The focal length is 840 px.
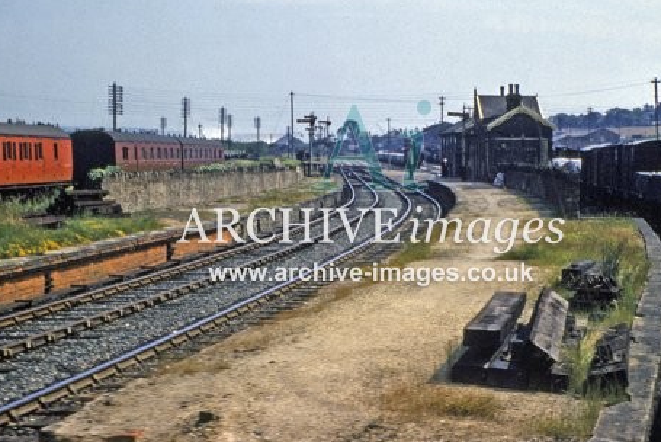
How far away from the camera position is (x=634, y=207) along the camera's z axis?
86.4ft

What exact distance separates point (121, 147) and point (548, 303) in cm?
2731

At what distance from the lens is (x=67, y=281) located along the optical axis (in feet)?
53.9

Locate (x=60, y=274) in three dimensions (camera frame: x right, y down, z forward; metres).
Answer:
(-5.09, 1.00, 16.21)

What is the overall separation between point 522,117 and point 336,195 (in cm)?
1494

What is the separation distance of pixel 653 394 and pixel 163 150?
35699 millimetres

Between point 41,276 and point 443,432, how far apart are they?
10889 mm

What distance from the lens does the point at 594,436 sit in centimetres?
565

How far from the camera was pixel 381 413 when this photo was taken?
725 cm

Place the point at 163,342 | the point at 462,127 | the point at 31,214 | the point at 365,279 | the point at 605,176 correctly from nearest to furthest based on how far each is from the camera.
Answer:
1. the point at 163,342
2. the point at 365,279
3. the point at 31,214
4. the point at 605,176
5. the point at 462,127

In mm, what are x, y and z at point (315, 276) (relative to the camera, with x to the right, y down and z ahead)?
(-282, 1098, 16644)

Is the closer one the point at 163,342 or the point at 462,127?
the point at 163,342

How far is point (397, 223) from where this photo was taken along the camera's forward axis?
2930 cm

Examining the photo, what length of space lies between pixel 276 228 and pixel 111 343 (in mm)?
16627

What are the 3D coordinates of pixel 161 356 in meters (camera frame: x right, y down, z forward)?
(-2.02, 1.63, 10.30)

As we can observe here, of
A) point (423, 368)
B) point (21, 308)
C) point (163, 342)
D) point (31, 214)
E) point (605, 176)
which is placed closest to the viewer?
point (423, 368)

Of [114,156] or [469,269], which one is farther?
[114,156]

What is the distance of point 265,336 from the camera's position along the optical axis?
11.1 meters

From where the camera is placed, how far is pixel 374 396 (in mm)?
7813

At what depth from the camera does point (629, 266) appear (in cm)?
1345

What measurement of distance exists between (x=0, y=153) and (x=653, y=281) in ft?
59.1

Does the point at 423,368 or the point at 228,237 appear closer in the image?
the point at 423,368

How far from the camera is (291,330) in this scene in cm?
1136
